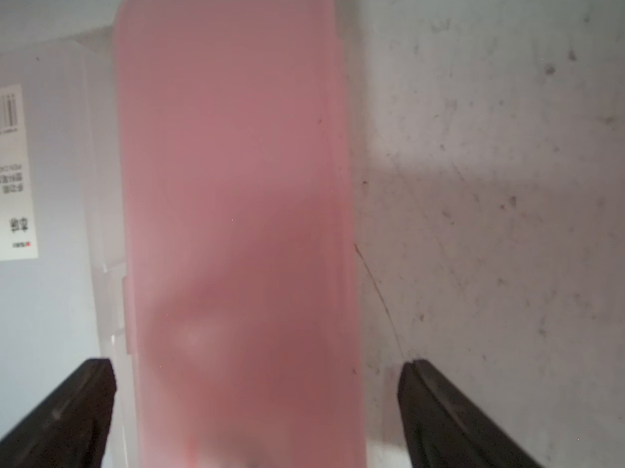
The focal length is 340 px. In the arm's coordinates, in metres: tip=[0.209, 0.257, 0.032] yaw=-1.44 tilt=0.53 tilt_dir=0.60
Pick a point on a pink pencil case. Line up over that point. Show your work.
Pink pencil case: at (230, 150)
Spot straight below the gripper: (277, 364)
Error right in the image ≈ -0.015 m
Error up in the image ≈ 0.062 m
Image right, in the arm's axes = (cos(yaw), sin(yaw)) = (cos(-1.44), sin(-1.44)) = (0.130, -0.991)
Image up, in the arm's axes = (-sin(yaw), cos(yaw)) = (0.991, 0.130)
Move = error right * image right + error up * image up = -0.015 * (0.130, -0.991) + 0.062 * (0.991, 0.130) = (0.059, 0.023) m
Goal = tip + move = (0.209, 0.257) + (0.059, 0.023) = (0.268, 0.280) m
Distance to move = sqrt(0.059^2 + 0.023^2) = 0.063 m
Lined up before the move (within 0.02 m)? 0.063 >= 0.02, so no
